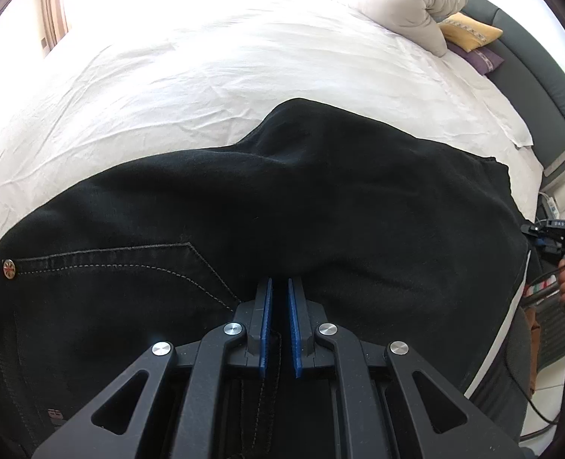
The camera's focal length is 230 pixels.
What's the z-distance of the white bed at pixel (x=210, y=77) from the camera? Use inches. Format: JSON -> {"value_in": 7.7}
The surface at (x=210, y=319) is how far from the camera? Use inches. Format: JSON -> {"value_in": 4.4}
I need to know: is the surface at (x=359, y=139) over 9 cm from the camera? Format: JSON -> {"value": true}
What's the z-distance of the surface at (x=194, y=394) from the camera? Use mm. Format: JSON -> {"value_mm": 47}
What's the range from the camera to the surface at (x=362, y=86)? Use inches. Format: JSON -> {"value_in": 10.3}
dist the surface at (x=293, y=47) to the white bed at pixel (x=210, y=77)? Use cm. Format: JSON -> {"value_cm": 17.4}
